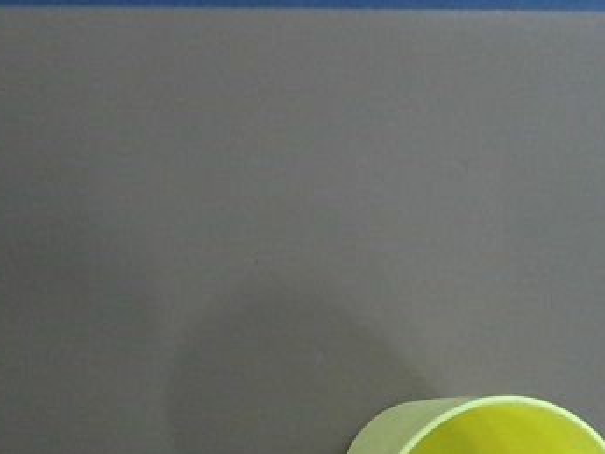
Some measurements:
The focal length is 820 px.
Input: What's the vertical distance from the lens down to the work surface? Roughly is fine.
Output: about 29 cm
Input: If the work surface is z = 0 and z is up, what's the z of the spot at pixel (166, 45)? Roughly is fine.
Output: about 0 cm
